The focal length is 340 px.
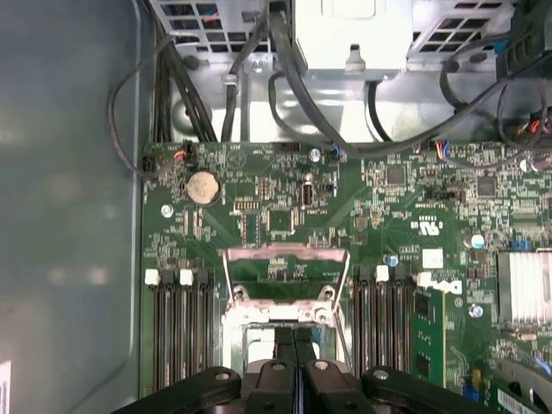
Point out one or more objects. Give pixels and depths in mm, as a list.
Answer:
- cpu cover [286,252]: 215 mm

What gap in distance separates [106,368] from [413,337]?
17.3 centimetres

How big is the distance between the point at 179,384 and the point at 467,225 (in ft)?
0.64

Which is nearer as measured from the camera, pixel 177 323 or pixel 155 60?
pixel 177 323

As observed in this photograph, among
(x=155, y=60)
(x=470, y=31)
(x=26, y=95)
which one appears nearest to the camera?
(x=26, y=95)

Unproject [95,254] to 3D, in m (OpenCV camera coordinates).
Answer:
(-0.087, 0.022, 0.167)

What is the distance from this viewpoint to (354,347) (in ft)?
0.69

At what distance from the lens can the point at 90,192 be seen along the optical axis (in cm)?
16.1

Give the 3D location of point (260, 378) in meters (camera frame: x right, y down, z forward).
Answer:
(-0.004, 0.052, 0.106)

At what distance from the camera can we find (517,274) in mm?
201

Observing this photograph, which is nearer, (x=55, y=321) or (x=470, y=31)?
(x=55, y=321)

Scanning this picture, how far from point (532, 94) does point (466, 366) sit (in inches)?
7.16

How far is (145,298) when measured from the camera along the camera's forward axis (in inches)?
8.42

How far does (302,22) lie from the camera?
0.14 meters

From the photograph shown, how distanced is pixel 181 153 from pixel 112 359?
0.393 feet

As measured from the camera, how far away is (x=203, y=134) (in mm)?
230

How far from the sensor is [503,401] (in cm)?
17.8

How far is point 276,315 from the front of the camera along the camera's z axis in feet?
0.68
